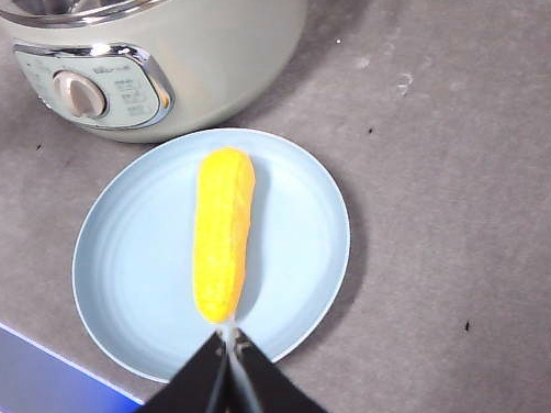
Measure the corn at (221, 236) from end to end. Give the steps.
Physical size ≈ 13.1 cm
Opposite edges: (214, 322), (229, 147)
Size in pixels = √((229 - 214)² + (322 - 147)²) = 176 px
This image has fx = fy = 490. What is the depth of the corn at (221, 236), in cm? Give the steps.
Depth = focal length × physical size / size in pixels = 490 × 13.1 / 176 = 36.5 cm
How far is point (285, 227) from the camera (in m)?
0.36
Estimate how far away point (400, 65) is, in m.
0.41
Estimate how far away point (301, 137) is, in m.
0.41
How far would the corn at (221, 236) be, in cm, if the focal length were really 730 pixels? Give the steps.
Depth = focal length × physical size / size in pixels = 730 × 13.1 / 176 = 54.3 cm
